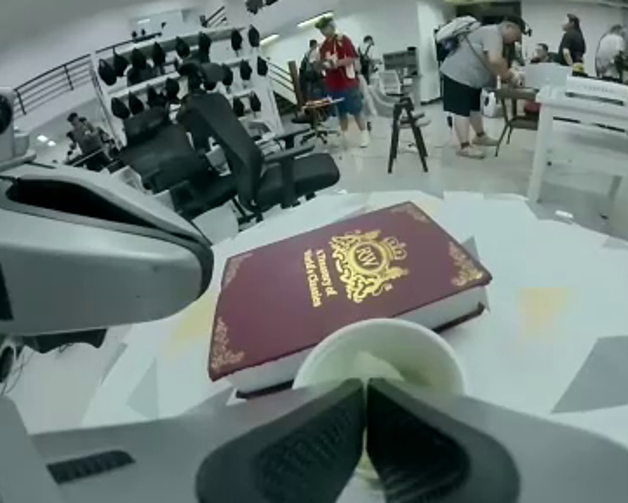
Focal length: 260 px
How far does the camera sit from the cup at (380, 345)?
roughly 0.13 m
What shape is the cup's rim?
Round
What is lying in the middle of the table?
It is a thick maroon hardcover book with gold decoration.
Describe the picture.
A robot's gripper is in front of a pale cup and a maroon book on a white patterned table, with office chairs and several people in the room behind.
